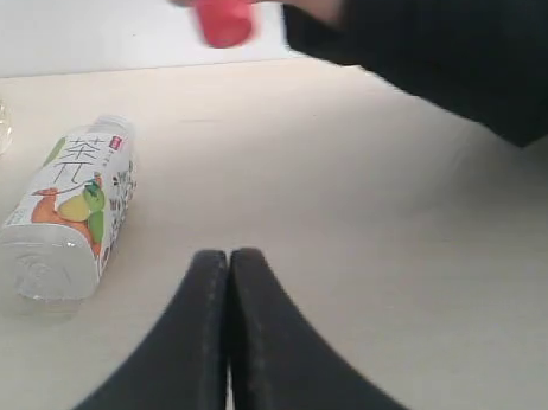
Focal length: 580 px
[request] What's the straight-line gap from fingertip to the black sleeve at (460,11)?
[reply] approx. 10.9 inches
